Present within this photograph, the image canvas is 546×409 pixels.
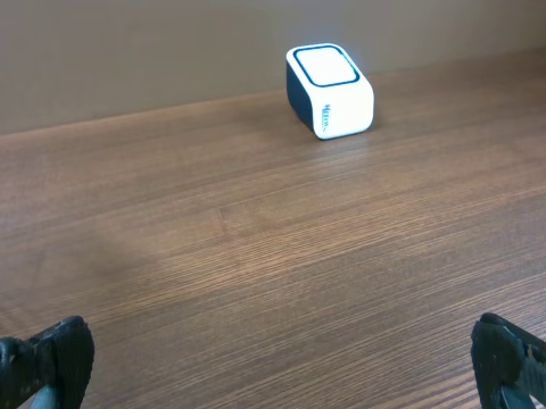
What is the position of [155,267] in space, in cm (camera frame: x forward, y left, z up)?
(32.0, 10.1, -5.4)

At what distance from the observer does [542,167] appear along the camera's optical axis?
16.47 inches

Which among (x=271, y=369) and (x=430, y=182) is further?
(x=430, y=182)

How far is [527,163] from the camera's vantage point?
16.77 inches

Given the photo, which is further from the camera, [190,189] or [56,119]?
[56,119]

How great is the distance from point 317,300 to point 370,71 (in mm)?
520

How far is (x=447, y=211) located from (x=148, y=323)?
0.957 ft

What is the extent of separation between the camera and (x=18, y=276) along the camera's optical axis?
318mm

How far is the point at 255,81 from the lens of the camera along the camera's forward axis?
609mm

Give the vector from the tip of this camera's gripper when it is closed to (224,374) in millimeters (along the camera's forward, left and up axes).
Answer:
(148, 34, -78)

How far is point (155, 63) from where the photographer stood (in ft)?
1.781

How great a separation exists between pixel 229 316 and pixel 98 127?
39.0cm

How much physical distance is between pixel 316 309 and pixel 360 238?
0.090m

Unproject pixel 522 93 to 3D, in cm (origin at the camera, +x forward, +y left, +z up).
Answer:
(58.5, -40.8, 18.1)

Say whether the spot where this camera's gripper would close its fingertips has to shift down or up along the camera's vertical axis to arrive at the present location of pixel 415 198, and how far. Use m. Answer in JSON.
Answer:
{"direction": "up", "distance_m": 0.040}

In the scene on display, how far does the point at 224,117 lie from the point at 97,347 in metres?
0.368

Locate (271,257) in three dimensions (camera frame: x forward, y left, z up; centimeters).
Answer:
(32.3, 0.1, -4.6)

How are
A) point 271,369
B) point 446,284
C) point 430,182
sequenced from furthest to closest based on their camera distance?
point 430,182
point 446,284
point 271,369

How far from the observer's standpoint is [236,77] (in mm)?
595

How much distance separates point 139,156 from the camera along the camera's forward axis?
1.537ft

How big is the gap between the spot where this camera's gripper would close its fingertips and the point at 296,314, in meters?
0.188

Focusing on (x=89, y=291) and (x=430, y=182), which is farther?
(x=430, y=182)

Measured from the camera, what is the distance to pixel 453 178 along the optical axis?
0.406 metres

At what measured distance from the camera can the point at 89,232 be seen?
359 mm

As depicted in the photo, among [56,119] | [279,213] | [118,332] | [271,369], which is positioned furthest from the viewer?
[56,119]

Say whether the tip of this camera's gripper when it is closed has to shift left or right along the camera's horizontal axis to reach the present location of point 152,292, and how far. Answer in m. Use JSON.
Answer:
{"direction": "left", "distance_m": 0.098}

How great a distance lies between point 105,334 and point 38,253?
124 mm
